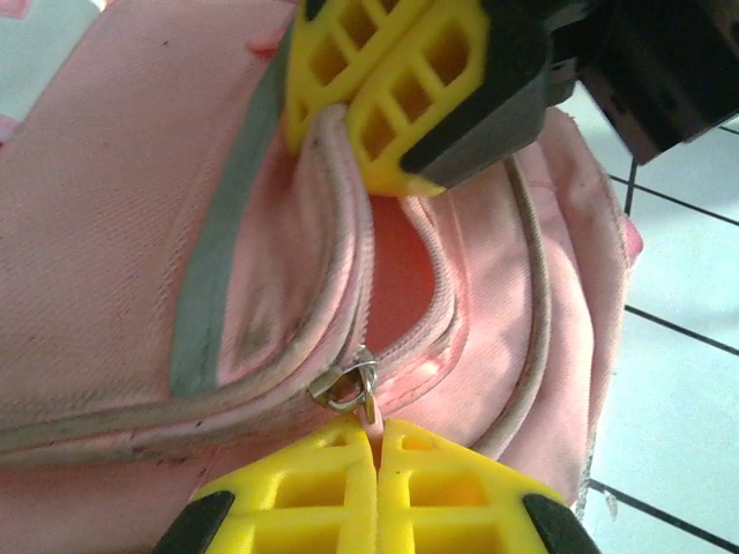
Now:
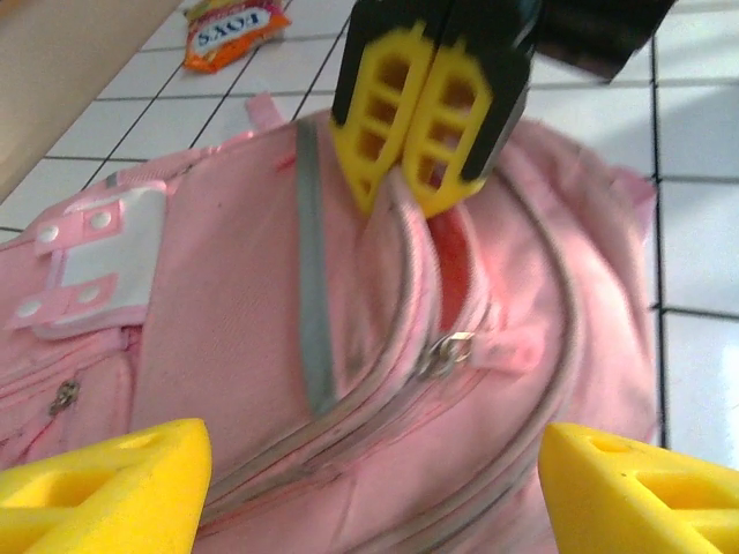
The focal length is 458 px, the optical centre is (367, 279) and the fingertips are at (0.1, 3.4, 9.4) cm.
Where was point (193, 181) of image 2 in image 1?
[140, 3]
